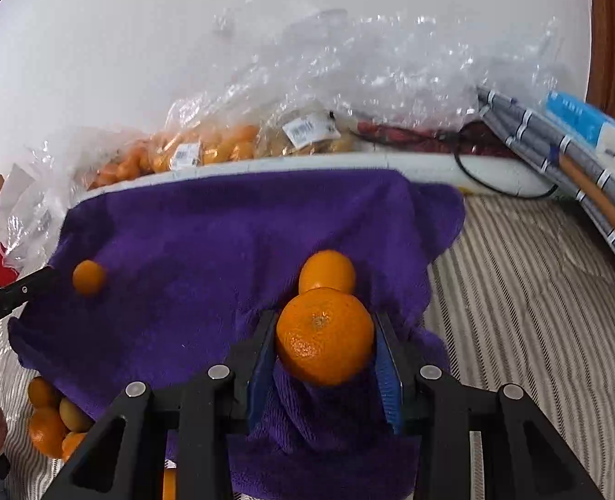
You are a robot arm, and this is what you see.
> What depth does the camera see the towel at pixel 209,228 at? (Unit: mm)
238 mm
> Which would the camera see as farther away: the bedding at pixel 526,302 or the lone orange at pixel 88,278?
The lone orange
> Which has the larger depth value, the big orange at pixel 325,334 or the point at 86,228?
The point at 86,228
> For this photo, is the point at 504,259 or the point at 328,421 closer to the camera?
The point at 328,421
> distance from the towel at pixel 209,228 to the point at 300,267? (Unit: mm)
104 mm
> which of the point at 249,193 and the point at 441,222 does the camera see from farther away
The point at 249,193
